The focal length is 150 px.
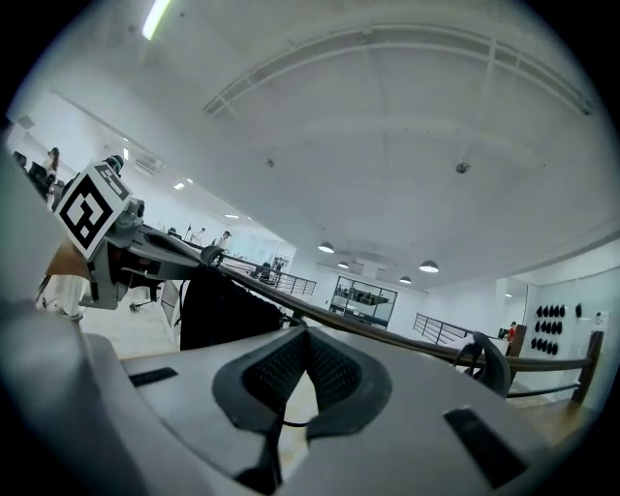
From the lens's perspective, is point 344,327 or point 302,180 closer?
point 344,327

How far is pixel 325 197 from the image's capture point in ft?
11.630

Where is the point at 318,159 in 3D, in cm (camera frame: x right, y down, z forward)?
(15.1, -185.0, 255.4)

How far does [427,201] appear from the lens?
8.208 ft

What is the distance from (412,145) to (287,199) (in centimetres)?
304.0

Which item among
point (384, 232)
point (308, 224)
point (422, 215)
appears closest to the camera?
point (422, 215)

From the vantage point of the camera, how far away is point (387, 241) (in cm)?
445.2

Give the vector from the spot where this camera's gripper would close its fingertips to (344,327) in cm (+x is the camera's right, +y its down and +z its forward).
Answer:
(18.0, 32.4, 58.7)

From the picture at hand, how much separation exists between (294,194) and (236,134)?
192.6cm

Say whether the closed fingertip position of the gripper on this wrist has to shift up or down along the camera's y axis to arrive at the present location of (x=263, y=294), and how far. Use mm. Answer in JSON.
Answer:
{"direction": "down", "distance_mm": 205}

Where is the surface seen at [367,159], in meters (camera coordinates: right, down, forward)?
(1.035, -1.721, 2.281)

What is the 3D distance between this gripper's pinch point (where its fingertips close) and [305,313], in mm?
741

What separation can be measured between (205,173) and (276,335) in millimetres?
3650

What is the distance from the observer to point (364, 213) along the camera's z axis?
3.682 meters

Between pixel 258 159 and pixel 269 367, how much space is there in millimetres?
3390

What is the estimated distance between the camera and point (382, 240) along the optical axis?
14.852ft

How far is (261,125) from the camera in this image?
6.362 ft

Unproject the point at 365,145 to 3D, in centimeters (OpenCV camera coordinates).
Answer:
(93.2, -183.5, 205.5)

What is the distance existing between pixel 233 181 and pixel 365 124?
9.303 feet

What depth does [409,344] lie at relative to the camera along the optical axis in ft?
1.815

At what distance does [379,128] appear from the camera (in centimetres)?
169.1

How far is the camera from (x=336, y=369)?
73 millimetres

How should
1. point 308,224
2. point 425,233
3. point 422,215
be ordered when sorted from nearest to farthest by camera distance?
point 422,215 < point 425,233 < point 308,224

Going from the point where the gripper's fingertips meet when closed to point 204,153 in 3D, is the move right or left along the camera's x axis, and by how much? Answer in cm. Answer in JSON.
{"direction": "left", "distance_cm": 199.1}

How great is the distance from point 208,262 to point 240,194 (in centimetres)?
300.0

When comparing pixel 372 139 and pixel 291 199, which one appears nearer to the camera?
pixel 372 139

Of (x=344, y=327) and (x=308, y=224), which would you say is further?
(x=308, y=224)
